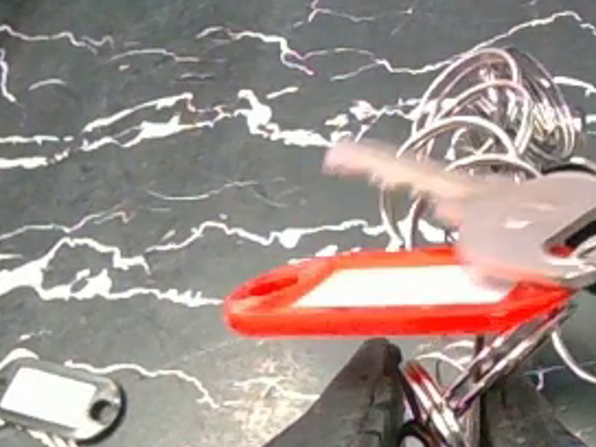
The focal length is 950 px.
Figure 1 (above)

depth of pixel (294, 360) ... 0.29m.
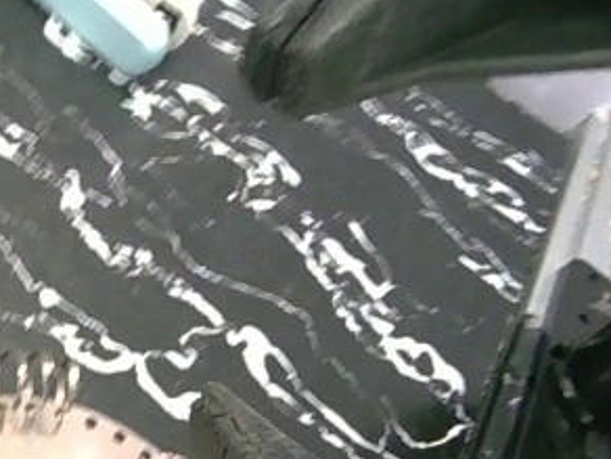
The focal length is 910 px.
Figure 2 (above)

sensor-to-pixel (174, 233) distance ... 0.40m.
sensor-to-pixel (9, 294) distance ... 0.33m.
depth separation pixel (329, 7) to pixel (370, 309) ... 0.31m.
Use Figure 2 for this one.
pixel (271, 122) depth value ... 0.50m.
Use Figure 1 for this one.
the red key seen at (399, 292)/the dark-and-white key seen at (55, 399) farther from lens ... The dark-and-white key.
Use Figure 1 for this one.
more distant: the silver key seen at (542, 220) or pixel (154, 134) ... Pixel (154, 134).
